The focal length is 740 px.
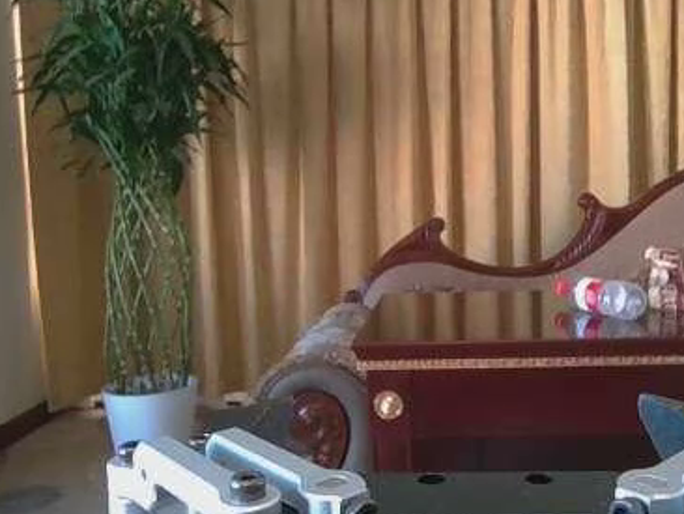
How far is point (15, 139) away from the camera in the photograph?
331.4 centimetres

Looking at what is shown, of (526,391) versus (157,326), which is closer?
(526,391)

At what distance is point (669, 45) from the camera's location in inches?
119.19

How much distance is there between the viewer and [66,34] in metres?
2.63

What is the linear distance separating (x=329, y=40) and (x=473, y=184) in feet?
2.90

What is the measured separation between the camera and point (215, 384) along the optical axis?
134.52 inches

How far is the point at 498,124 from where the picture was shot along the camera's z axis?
124.30 inches

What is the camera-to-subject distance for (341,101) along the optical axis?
3221 mm

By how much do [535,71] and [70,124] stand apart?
73.14 inches

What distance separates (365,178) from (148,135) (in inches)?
39.57

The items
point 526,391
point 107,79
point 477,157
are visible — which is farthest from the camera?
point 477,157

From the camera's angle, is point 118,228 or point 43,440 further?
point 43,440

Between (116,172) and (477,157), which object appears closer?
(116,172)

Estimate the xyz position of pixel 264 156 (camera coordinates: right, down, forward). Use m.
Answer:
(-0.333, -0.445, 3.293)

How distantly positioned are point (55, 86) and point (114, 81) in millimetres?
208

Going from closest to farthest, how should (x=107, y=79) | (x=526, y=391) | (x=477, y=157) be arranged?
1. (x=526, y=391)
2. (x=107, y=79)
3. (x=477, y=157)

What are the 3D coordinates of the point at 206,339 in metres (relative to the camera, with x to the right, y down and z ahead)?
(-0.595, 0.366, 3.389)

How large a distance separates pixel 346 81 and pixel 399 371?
2.29 meters

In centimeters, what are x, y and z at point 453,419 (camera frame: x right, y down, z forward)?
(17.1, 24.9, 112.1)

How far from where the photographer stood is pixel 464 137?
3154mm

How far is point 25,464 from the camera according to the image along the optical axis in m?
2.99

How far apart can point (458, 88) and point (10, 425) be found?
2.36m

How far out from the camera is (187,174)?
3310 millimetres
